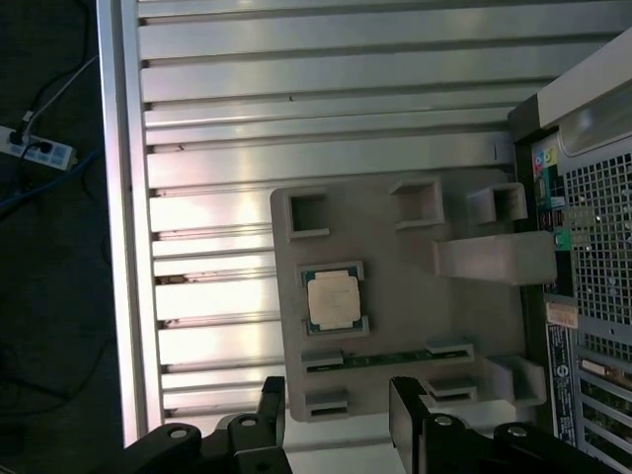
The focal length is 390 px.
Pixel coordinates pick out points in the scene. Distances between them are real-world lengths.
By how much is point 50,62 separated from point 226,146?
1183 millimetres

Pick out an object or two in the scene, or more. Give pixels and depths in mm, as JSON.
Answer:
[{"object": "long green memory stick", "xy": [385, 357], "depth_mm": 340}, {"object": "power strip", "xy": [39, 155], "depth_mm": 1136}, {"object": "cpu", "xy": [335, 298], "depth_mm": 332}]

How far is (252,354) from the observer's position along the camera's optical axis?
35.0 centimetres

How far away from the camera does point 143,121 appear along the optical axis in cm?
35.5

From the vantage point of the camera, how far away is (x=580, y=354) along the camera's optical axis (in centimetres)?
31.8

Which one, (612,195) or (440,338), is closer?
(612,195)

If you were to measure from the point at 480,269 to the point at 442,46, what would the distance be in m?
0.230

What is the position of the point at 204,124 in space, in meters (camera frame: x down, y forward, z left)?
(-0.107, 0.355, 0.100)

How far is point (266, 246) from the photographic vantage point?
35.3 cm

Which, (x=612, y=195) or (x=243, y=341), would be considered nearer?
(x=612, y=195)

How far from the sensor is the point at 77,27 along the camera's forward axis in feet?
3.867

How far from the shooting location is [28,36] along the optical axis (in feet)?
3.860

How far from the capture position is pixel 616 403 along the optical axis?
0.942 ft

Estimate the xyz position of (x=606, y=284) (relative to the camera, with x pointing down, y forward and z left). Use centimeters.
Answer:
(2.9, 26.8, -20.3)

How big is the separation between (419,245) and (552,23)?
0.249 meters

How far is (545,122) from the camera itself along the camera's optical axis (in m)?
0.299

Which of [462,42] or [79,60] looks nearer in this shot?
[462,42]

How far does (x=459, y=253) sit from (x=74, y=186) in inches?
47.32
